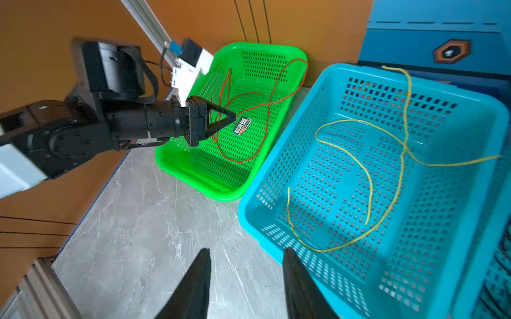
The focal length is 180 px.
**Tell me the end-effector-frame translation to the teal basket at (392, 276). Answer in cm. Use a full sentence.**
Using the gripper's own axes, the move from the fingertips to the teal basket at (392, 276) is 21.2 centimetres right, 18.2 centimetres down and 10.4 centimetres forward.

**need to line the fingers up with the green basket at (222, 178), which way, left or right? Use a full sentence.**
The side of the gripper that the green basket at (222, 178) is on is the left.

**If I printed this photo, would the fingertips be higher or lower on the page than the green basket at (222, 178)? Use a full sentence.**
In the photo, the fingertips appear lower than the green basket at (222, 178).

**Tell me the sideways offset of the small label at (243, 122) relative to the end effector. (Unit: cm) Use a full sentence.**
Lining my fingers up with the small label at (243, 122) takes a sideways move of 2.2 centimetres left.

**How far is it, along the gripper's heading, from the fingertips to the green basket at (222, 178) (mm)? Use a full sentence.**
Along the gripper's pointing direction, the green basket at (222, 178) lies ahead of the fingertips by 319 millimetres.

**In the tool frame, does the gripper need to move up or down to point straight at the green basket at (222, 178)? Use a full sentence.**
In the gripper's own frame, the vertical direction toward the green basket at (222, 178) is down.

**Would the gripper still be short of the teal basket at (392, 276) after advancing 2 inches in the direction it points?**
yes

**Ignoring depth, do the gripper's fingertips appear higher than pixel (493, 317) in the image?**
Yes.

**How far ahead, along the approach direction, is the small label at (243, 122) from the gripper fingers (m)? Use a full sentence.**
For the fingertips to be even with the small label at (243, 122), the arm must advance 0.426 metres.

